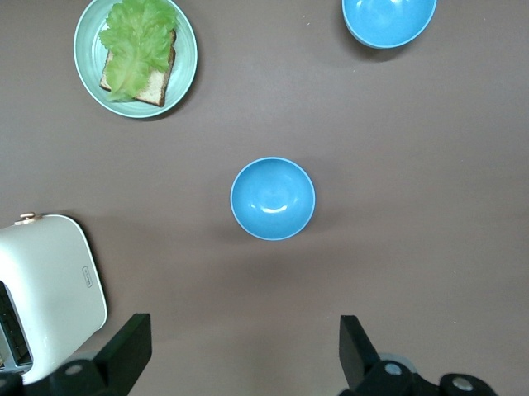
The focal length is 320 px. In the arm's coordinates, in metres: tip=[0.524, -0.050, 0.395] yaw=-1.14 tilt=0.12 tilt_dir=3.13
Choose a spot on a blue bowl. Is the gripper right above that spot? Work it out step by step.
Blue bowl: at (273, 198)
Where the gripper would land: (272, 193)
Error right in the picture ≈ 0.002 m
Error up in the picture ≈ -0.008 m
Picture right, in the arm's axes = (cos(yaw), sin(yaw)) = (cos(-1.14), sin(-1.14)) = (0.418, -0.909)
Picture up, in the arm's axes = (-sin(yaw), cos(yaw)) = (0.909, 0.418)
Move = error right × picture right + error up × picture up = 0.002 × (0.418, -0.909) + (-0.008) × (0.909, 0.418) = (-0.006, -0.005) m
Goal = tip + move = (0.524, -0.050) + (-0.006, -0.005) = (0.518, -0.055) m
Length of the move = √((-0.006)² + (-0.005)²) = 0.008 m
Lined up (within 0.02 m)? 0.008 < 0.02, so yes
